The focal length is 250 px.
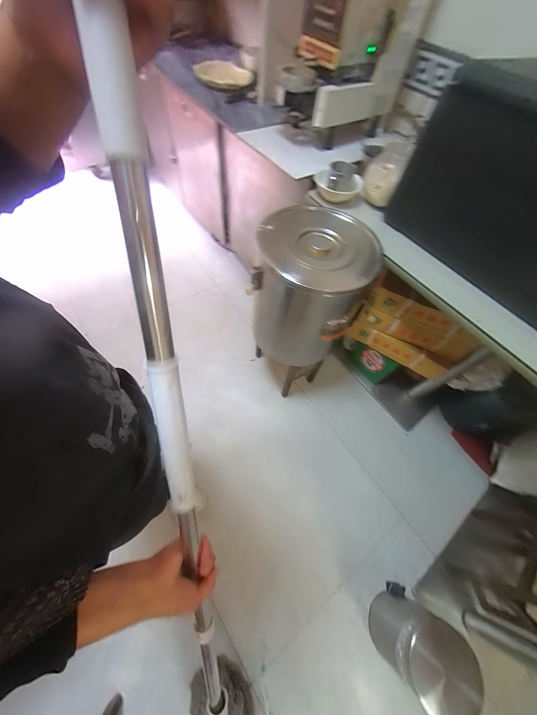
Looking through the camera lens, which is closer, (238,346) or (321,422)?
(321,422)

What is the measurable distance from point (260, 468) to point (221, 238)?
1500 mm

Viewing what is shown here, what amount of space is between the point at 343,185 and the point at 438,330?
25.40 inches

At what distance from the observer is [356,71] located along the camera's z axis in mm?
856

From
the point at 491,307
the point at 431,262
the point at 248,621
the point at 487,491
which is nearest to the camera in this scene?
the point at 491,307

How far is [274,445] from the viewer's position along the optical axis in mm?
1233

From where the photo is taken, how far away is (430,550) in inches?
41.77

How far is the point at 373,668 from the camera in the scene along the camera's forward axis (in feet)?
2.882

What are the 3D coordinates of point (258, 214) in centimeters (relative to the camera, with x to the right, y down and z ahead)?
(-4.8, -70.8, 122.9)

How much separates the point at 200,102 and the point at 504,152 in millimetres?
1246

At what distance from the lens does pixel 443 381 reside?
1225 mm

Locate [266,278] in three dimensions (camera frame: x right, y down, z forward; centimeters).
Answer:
(-0.5, -22.0, 69.5)

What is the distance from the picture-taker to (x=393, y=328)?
3.462 feet

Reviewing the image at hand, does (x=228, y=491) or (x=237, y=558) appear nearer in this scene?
(x=237, y=558)

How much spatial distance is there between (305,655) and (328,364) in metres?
1.173

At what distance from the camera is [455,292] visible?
0.814 metres

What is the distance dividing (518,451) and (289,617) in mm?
1139

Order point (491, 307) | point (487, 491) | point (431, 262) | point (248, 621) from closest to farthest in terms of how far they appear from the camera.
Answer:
point (491, 307) → point (431, 262) → point (248, 621) → point (487, 491)

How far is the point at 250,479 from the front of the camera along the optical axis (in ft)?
3.800

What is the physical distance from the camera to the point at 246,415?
4.222 feet

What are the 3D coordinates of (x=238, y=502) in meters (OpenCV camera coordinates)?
(-0.132, 0.642, 1.101)

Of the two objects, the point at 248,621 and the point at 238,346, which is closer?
the point at 248,621

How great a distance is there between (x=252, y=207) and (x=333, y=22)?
2.032ft
